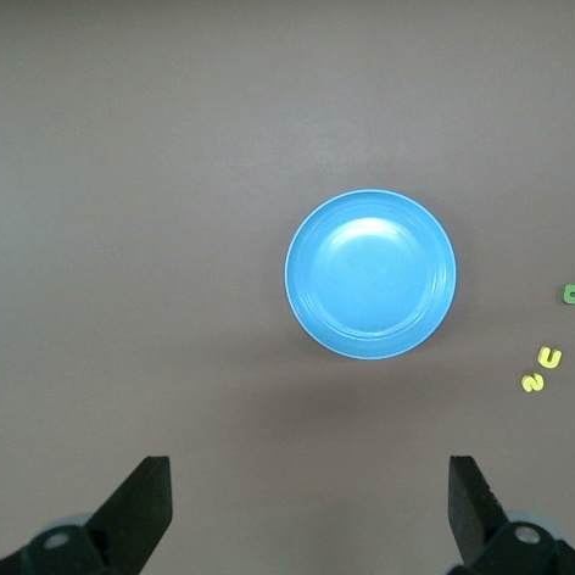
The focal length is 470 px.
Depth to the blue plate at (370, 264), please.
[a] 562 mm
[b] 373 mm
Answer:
a
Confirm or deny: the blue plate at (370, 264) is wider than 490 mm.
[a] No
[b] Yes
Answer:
a
